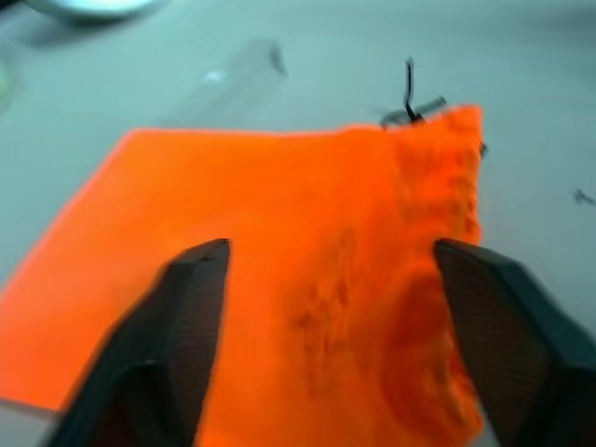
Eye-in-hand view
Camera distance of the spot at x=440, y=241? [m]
0.094 meters.
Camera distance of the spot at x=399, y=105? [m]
0.203 meters.
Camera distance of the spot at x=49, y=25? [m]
0.370 meters.
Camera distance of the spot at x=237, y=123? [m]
0.218 meters.
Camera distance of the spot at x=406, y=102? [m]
0.203 meters.
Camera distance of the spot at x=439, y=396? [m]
0.090 meters.
